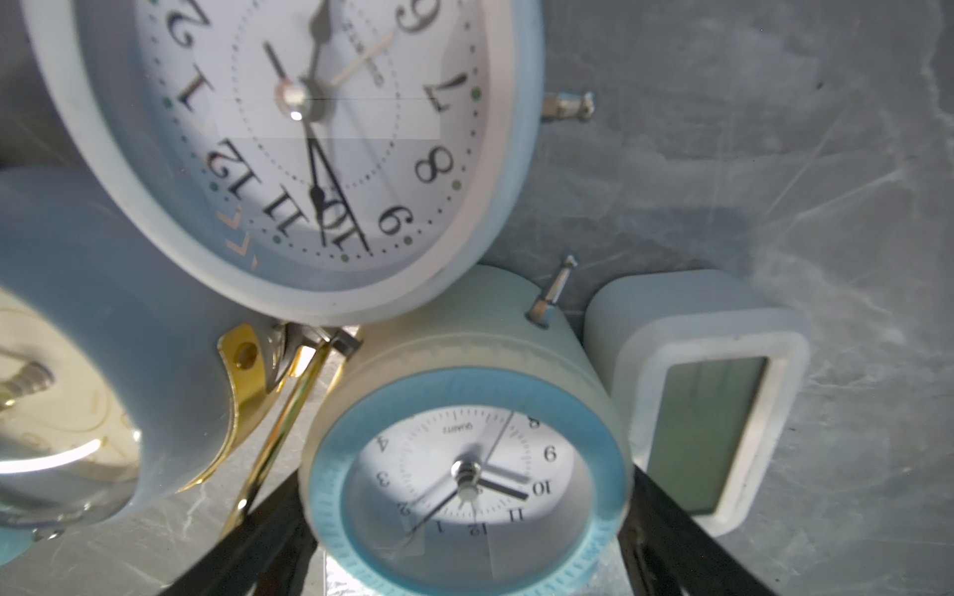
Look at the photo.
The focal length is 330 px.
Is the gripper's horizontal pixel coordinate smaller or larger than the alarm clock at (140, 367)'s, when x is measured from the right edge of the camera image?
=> smaller
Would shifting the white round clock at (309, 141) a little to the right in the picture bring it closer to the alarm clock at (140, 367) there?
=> no
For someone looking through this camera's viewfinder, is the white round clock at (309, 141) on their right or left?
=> left
